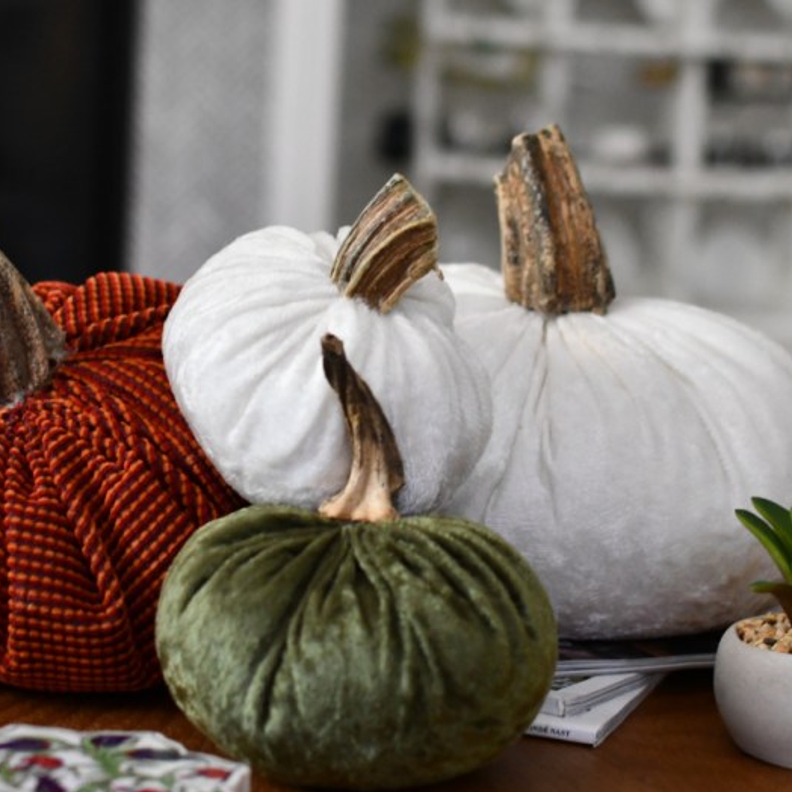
Work out how far the green velvet pumpkin at pixel (355, 646) is from the camera's viewpoint. Answer in a sentence. Answer: That's 28.1 in.
I'd like the distance from the camera to the large white velvet pumpkin at pixel (631, 436). Tell me briefly. Answer: Somewhere near 33.4 in.
How far off is the orange corduroy pumpkin at pixel (8, 442) from whoever took this picture? Tell me briefly. Answer: Approximately 32.4 in.
How far does the patterned coaster lie from the point of view of this shot? Tell me briefly. Answer: Somewhere near 27.4 in.
What distance separates pixel (280, 425) from the camera? Tell me briefly. Answer: Close to 30.4 in.
